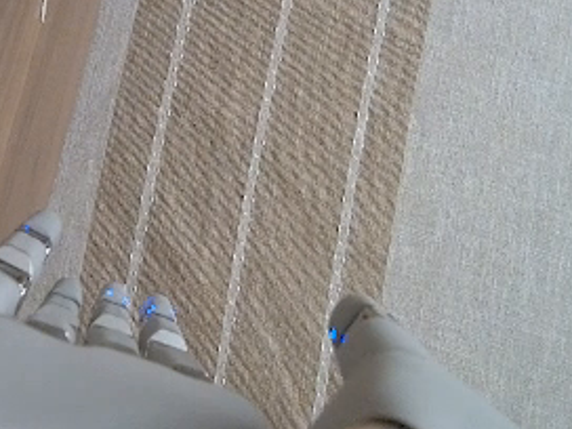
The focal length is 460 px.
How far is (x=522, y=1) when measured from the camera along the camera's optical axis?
0.629 m

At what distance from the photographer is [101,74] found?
458 millimetres

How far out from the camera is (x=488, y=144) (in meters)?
0.590

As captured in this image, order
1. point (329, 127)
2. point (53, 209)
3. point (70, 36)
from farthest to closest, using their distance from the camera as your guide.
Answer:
1. point (329, 127)
2. point (53, 209)
3. point (70, 36)

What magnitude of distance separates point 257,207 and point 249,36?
0.564 ft

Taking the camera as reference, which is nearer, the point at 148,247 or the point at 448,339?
the point at 148,247

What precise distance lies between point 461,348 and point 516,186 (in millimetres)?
174

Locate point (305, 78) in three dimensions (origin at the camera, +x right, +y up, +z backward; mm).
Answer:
(14, 134, -531)

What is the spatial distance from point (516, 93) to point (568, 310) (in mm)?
221

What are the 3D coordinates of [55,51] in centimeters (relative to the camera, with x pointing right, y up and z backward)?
(-18.0, 12.0, -33.6)

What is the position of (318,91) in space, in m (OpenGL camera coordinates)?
(0.027, 0.121, -0.534)

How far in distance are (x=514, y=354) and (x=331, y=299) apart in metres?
0.198

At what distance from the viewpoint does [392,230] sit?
539 millimetres

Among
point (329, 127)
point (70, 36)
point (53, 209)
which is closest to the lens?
point (70, 36)

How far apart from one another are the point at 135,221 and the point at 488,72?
1.370 feet

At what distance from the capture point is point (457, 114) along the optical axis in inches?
22.94

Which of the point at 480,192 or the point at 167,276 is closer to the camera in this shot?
the point at 167,276

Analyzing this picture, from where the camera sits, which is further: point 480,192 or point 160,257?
point 480,192

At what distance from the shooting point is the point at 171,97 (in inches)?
18.87

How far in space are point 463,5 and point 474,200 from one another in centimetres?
20.4

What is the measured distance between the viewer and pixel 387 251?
53.4cm

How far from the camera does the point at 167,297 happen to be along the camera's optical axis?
448 mm

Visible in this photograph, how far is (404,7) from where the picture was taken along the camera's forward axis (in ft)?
1.907
